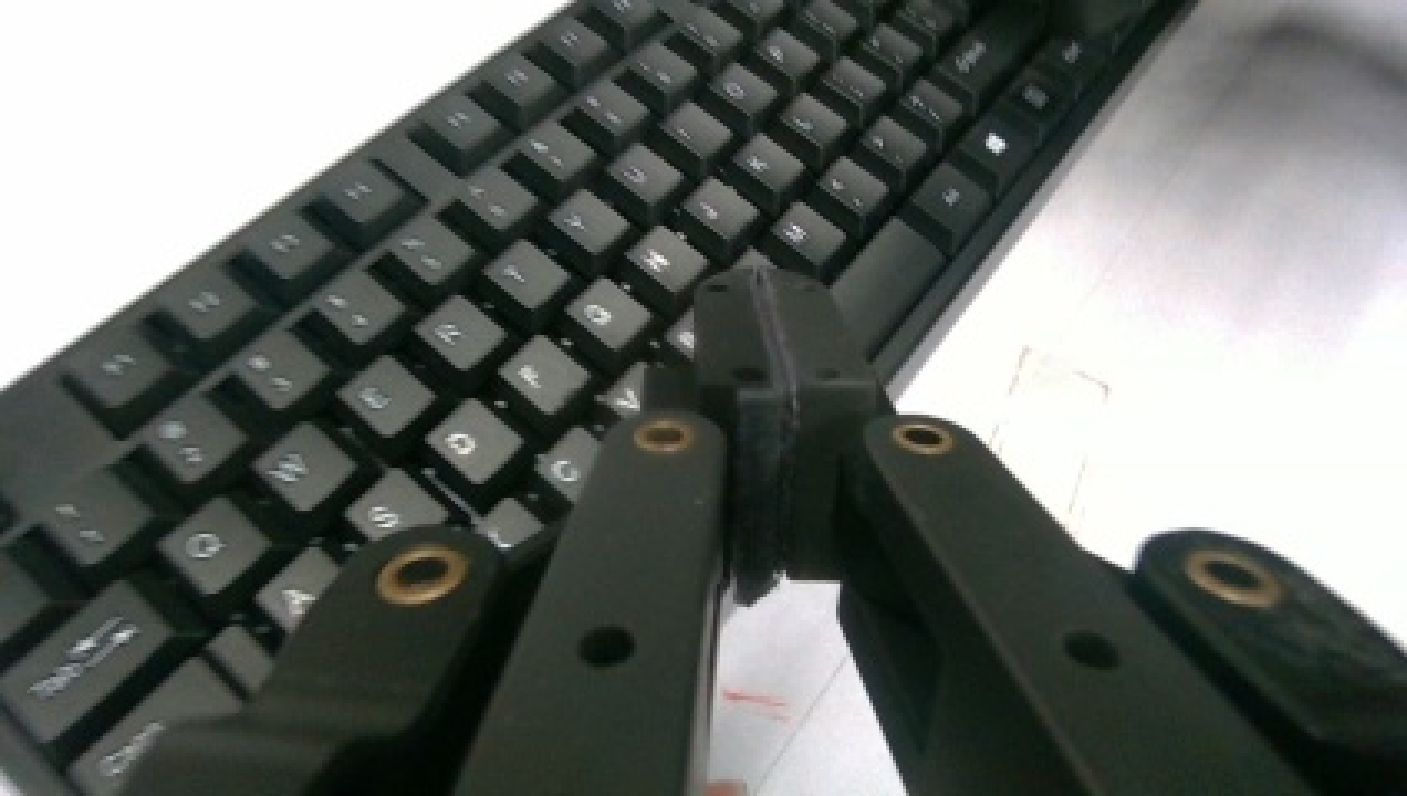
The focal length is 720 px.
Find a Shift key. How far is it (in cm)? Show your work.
Pixel: (81, 678)
Edges: (66, 624), (133, 702)
Apparent span = √((133 - 66)² + (702 - 624)²) = 103 px
Real span ≈ 1.7 cm
Distance from the camera = focal length · real span / apparent span = 720 · 1.7 / 103 = 11.9 cm
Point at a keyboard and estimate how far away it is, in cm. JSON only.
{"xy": [363, 383], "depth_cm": 13.9}
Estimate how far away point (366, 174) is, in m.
0.16
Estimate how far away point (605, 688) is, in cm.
5.0
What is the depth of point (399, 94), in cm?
19.6
